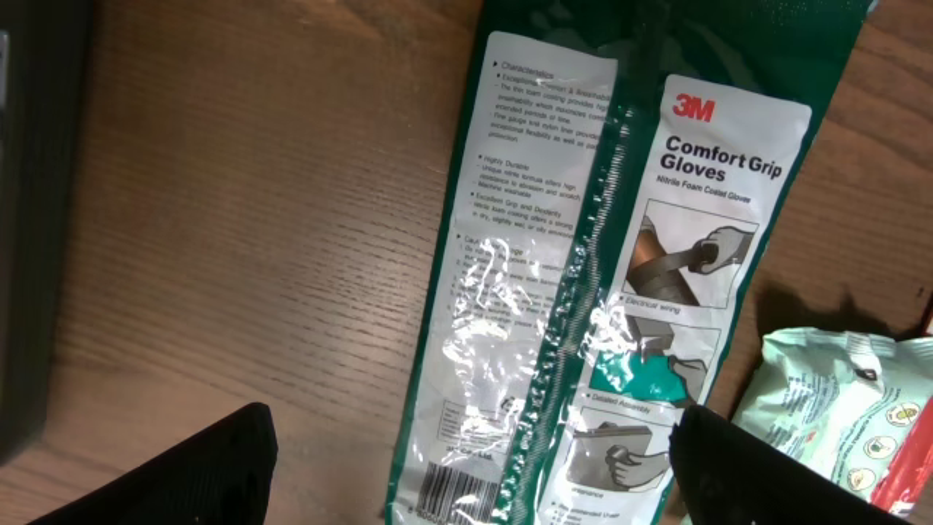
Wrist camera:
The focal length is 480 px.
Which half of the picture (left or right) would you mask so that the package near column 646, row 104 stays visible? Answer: Left
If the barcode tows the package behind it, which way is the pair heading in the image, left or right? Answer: Left
